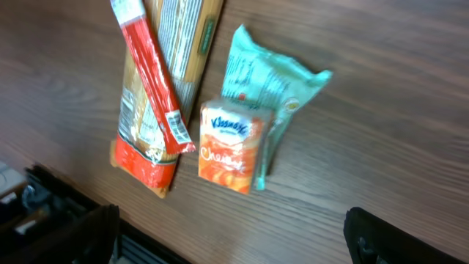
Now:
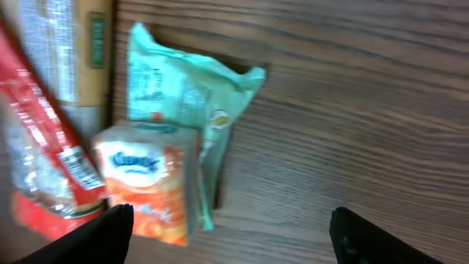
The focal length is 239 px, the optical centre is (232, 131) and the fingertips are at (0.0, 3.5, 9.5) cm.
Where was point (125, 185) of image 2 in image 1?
[217, 141]
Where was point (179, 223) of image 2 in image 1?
[247, 175]
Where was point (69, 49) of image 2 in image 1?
[187, 39]
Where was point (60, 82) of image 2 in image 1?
[176, 62]
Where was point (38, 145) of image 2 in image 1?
[152, 105]
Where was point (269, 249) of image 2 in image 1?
[304, 215]
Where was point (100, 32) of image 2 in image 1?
[210, 29]
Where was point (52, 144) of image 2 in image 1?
[161, 106]
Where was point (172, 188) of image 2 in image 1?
[250, 148]
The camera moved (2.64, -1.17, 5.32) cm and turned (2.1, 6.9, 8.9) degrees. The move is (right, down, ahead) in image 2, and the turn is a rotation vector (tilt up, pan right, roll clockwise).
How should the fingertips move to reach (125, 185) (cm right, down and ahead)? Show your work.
Same point in image 1: (217, 141)
Lens distortion: small
Without the rotation = (217, 141) rotated by (-2.1, -6.9, -8.9) degrees = (190, 154)
Disparity in x = 190 - 125 = 65 px
Pixels from centre = 190 - 232 = -42 px
Depth = (focal length * move right - pixels from centre * move ahead) / disparity = (239 * 2.64 - (-42) * 5.32) / 65 = (630.96 - (-223.44)) / 65 = 854.4 / 65 = 13.1 cm
Right of the camera = (x - centre x) * depth / focal length = (125 - 232) * 13.1 / 239 = -5.9 cm
Down from the camera = (y - centre y) * depth / focal length = (185 - 131) * 13.1 / 239 = 3.0 cm
From the fingertips = (right, down, depth) - fingertips = (-5.9, 3.0, 13.1) - (0.0, 3.5, 9.5) = (-5.9, -0.5, 3.6) cm
Between the fingers? no
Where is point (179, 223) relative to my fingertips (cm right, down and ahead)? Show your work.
Same point in image 1: (247, 175)
Lens distortion: small
Without the rotation = (247, 175) rotated by (-2.1, -6.9, -8.9) degrees = (226, 183)
Disparity in x = 226 - 179 = 47 px
Pixels from centre = 226 - 232 = -6 px
Depth = (focal length * move right - pixels from centre * move ahead) / disparity = (239 * 2.64 - (-6) * 5.32) / 47 = (630.96 - (-31.92)) / 47 = 662.88 / 47 = 14.1 cm
Right of the camera = (x - centre x) * depth / focal length = (179 - 232) * 14.1 / 239 = -3.1 cm
Down from the camera = (y - centre y) * depth / focal length = (223 - 131) * 14.1 / 239 = 5.4 cm
From the fingertips = (right, down, depth) - fingertips = (-3.1, 5.4, 14.1) - (0.0, 3.5, 9.5) = (-3.1, 1.9, 4.6) cm
Between the fingers? no
